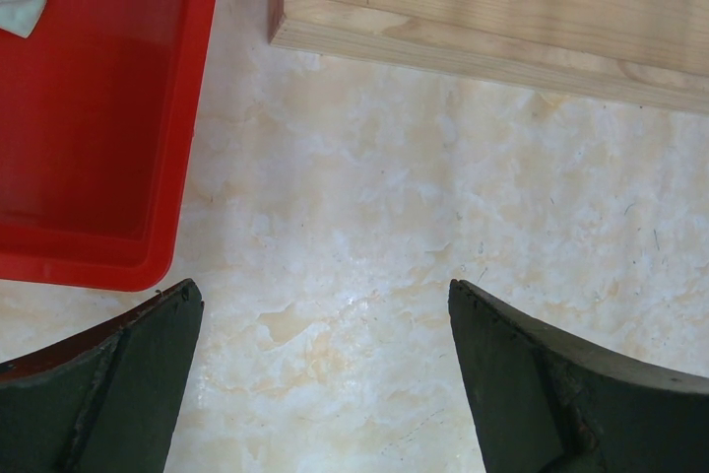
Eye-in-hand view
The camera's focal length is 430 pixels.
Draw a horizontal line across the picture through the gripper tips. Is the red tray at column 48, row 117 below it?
No
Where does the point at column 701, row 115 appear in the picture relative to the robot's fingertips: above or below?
Above
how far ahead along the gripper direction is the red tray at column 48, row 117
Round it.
~15 centimeters
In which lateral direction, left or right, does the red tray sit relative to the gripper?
Left
